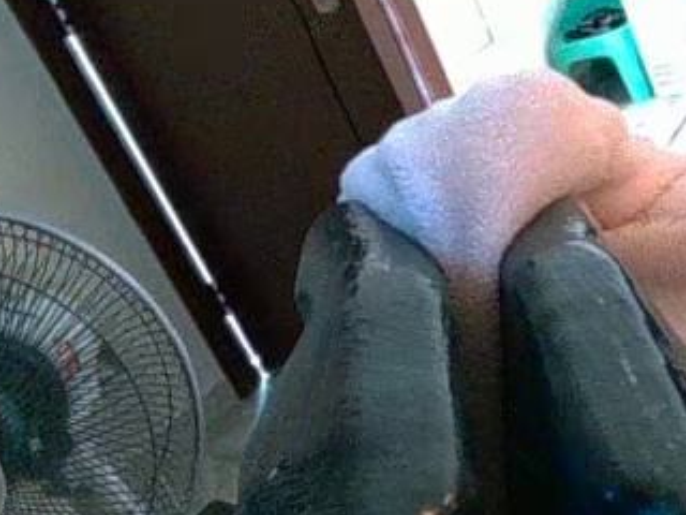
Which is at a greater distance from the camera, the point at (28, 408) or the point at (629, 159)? The point at (28, 408)
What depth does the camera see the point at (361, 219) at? 0.087 meters
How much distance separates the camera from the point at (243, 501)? 0.061 meters
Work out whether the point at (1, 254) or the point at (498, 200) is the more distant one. The point at (1, 254)
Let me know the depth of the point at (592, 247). 0.077 meters
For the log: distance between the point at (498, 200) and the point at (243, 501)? 0.037 meters
